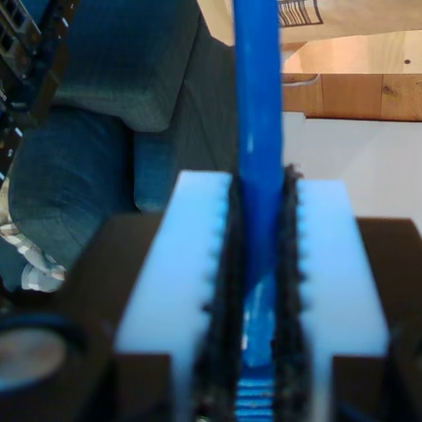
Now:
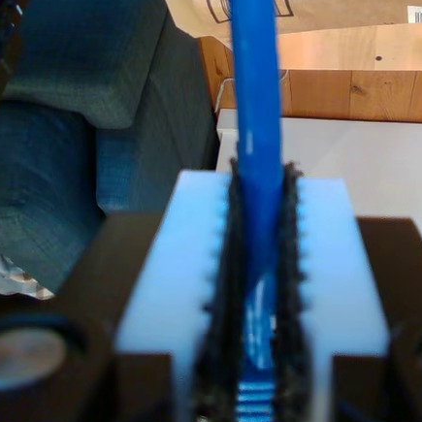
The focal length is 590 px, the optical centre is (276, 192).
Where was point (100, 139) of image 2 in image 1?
[138, 142]
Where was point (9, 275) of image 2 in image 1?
[50, 273]
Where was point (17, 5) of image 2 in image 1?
[63, 18]
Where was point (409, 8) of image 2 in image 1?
out of view
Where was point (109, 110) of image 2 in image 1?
[146, 114]
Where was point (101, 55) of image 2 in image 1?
[138, 61]
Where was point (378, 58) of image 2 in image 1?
[407, 62]
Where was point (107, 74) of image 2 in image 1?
[144, 79]
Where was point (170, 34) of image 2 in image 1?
[204, 42]
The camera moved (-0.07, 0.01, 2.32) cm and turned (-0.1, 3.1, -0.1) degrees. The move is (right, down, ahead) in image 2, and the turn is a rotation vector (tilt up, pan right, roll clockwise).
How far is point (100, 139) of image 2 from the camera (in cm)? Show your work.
In image 1: (138, 142)
Lens distortion: small
Corrected for the turn = (138, 142) rotated by (0.1, -3.1, 0.1) degrees = (104, 140)
Disparity in x = 104 - 100 = 4 px, too small to triangulate
Estimated depth ≈ 116.6 cm
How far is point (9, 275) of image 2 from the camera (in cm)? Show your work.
In image 1: (50, 273)
Lens distortion: small
Corrected for the turn = (50, 273) rotated by (0.1, -3.1, 0.1) degrees = (12, 273)
Disparity in x = 12 - 9 = 3 px, too small to triangulate
Estimated depth ≈ 151.5 cm
